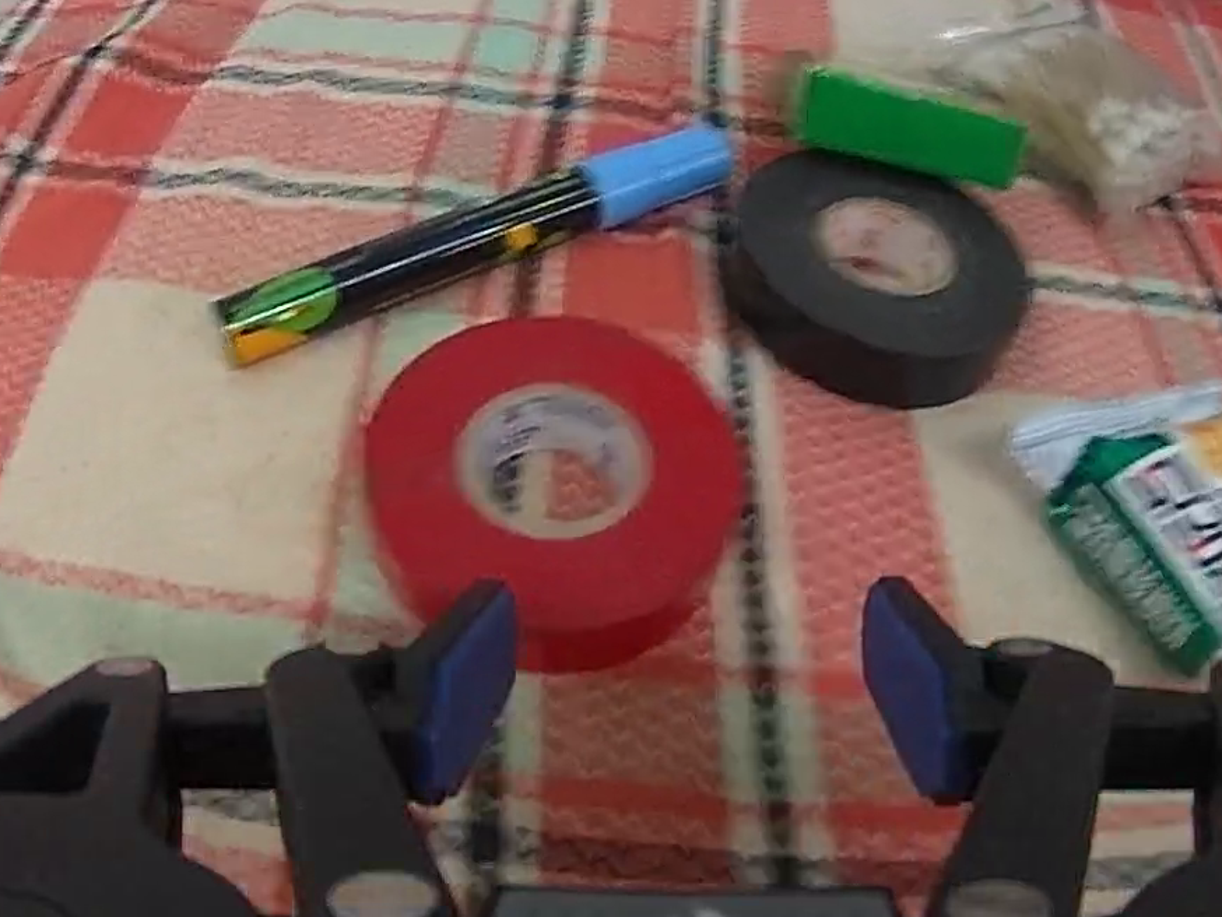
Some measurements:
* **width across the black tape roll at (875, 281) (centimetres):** 7.3
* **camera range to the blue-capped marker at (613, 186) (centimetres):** 26.0
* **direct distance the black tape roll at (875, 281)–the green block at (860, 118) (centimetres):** 4.5
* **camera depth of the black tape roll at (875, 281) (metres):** 0.252
